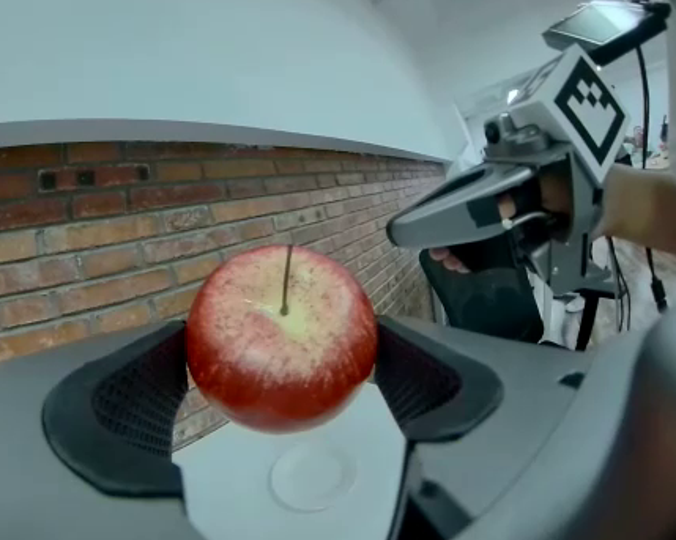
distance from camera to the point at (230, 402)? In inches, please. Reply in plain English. The camera sees the point at (230, 402) at a depth of 2.6 inches.
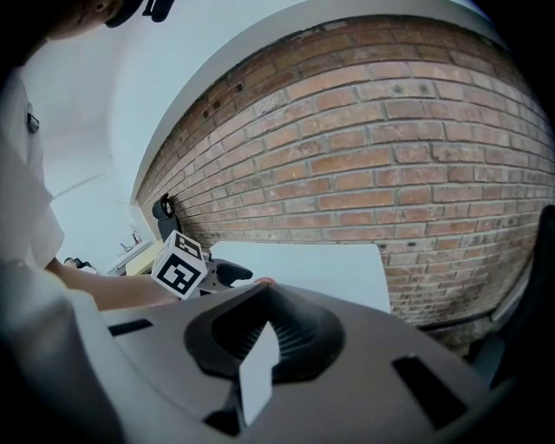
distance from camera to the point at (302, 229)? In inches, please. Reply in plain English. The camera sees the point at (302, 229) at a depth of 19.0 inches.
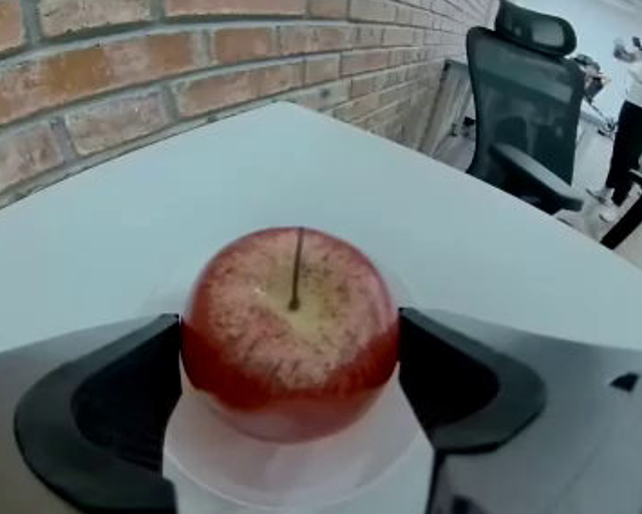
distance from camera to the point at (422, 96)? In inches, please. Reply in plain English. The camera sees the point at (422, 96) at a depth of 38.8 inches.
